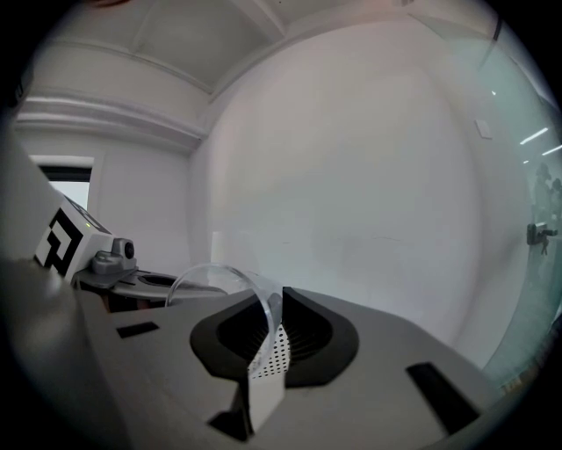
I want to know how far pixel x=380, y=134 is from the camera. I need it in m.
Maybe 0.402 metres.
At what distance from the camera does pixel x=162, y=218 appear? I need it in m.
About 1.163 metres from the camera.
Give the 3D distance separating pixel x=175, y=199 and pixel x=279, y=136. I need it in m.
Roughly 1.373 metres.
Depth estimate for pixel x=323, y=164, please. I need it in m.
About 0.542 metres.
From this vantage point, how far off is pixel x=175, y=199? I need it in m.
The depth is 1.275 metres.
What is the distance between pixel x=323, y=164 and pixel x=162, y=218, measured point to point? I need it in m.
About 1.613 metres.
